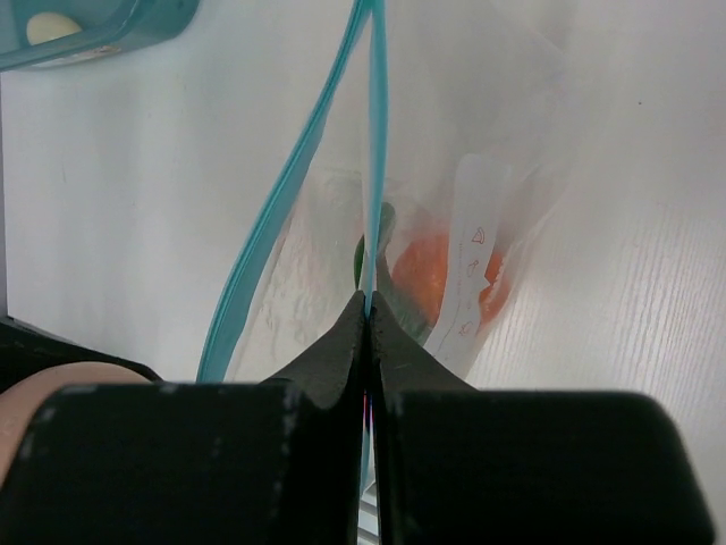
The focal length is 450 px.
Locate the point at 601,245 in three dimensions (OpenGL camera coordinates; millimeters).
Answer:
(188, 8, -314)

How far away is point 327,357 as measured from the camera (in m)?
0.10

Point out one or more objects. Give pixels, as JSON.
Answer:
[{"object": "orange fruit", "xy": [428, 268]}, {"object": "light-blue zipper", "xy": [374, 136]}, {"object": "green vegetable", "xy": [359, 269]}]

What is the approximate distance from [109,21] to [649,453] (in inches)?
20.86

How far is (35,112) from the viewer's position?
1.834 ft

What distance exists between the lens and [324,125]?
40.1cm

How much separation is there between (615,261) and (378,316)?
10.16 inches

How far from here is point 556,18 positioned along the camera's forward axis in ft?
1.04

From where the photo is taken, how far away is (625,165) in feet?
1.00

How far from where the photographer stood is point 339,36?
1.274 feet

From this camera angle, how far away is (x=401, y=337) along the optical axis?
0.372ft

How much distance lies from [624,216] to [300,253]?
27.5 cm

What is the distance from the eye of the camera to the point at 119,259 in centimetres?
51.2

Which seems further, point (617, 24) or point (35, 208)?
point (35, 208)

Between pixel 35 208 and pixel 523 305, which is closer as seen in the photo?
pixel 523 305

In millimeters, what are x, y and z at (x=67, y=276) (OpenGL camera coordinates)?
(-355, -25, -552)

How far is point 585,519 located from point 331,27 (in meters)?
0.42

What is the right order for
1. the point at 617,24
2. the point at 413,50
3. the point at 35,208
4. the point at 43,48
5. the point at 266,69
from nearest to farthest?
the point at 617,24 < the point at 413,50 < the point at 266,69 < the point at 43,48 < the point at 35,208
